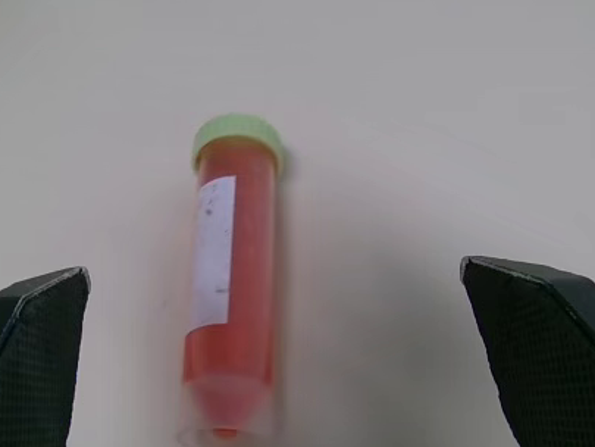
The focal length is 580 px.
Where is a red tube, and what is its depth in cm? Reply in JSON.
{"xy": [237, 262], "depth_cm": 17.0}
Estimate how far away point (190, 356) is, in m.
0.160
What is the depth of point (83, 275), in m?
0.103
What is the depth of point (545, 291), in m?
0.077
